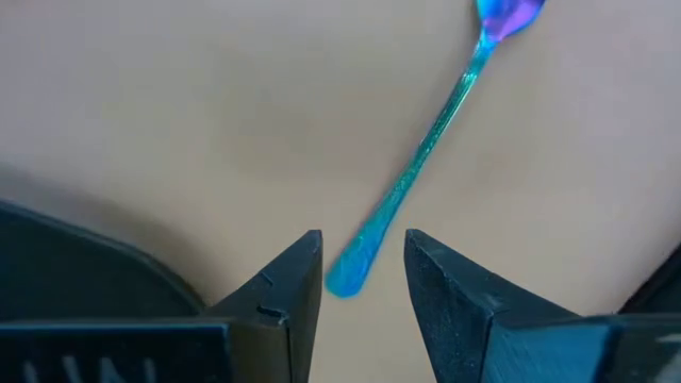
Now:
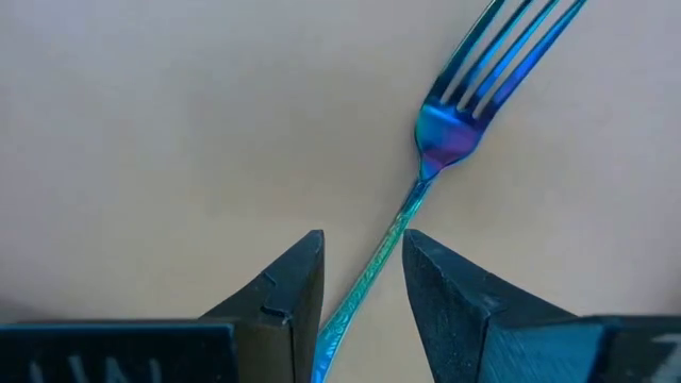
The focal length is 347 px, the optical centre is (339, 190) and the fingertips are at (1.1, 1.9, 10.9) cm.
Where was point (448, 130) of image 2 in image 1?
[510, 1]
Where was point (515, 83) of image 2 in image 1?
out of view
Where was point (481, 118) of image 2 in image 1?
out of view
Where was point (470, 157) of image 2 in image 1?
[529, 30]
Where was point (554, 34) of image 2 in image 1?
out of view
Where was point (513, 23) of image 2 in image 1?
out of view
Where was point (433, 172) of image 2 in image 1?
[493, 43]
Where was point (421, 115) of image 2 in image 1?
out of view
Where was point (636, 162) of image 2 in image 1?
out of view
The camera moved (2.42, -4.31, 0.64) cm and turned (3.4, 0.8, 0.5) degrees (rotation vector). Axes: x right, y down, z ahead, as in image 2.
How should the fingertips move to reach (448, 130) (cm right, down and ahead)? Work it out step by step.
Match in image 1: (510, 1)
Lens distortion: small
Without the rotation = (510, 1) rotated by (-3.4, -0.8, -0.5) degrees = (498, 27)
Parallax in y = 27 − 130 = -103 px
Pixels from centre = 27 − 190 = -163 px
Depth = (focal length × move down − pixels from centre × move ahead) / parallax = (347 × (-4.31) − (-163) × 0.64) / (-103) = (-1495.57 − (-104.32)) / (-103) = -1391.25 / (-103) = 13.5 cm
Right of the camera = (x − centre x) × depth / focal length = (448 − 339) × 13.5 / 347 = 4.2 cm
Down from the camera = (y − centre y) × depth / focal length = (130 − 190) × 13.5 / 347 = -2.3 cm
From the fingertips = (right, down, depth) − fingertips = (4.2, -2.3, 13.5) − (1.1, 1.9, 10.9) = (3.1, -4.2, 2.6) cm
Would the fingertips close on that exact spot? no
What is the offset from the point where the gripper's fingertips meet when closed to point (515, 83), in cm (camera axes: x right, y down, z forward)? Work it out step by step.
Match in image 1: out of view, so can't triangulate
Depth by eye ≈ 12.3 cm
Right of the camera = (x − centre x) × depth / focal length = (515 − 339) × 12.3 / 347 = 6.2 cm
Down from the camera = (y − centre y) × depth / focal length = (83 − 190) × 12.3 / 347 = -3.8 cm
From the fingertips = (right, down, depth) − fingertips = (6.2, -3.8, 12.3) − (1.1, 1.9, 10.9) = (5.1, -5.7, 1.4) cm
Would the fingertips close on that exact spot? no
